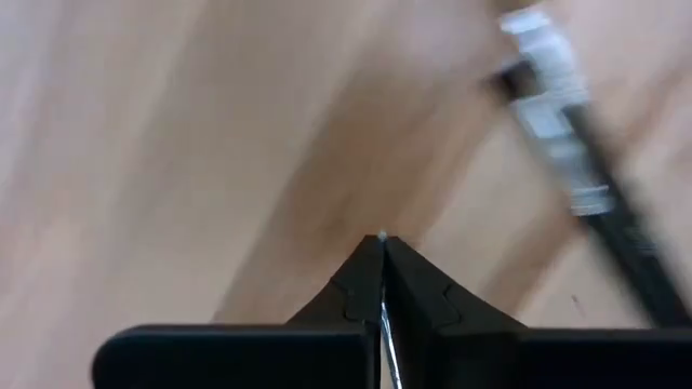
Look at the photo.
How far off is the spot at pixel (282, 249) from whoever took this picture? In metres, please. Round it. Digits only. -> 0.10
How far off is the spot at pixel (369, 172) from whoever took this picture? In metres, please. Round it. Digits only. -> 0.10
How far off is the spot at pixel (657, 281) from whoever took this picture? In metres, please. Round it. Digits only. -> 0.11
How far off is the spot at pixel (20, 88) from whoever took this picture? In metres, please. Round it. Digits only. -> 0.09
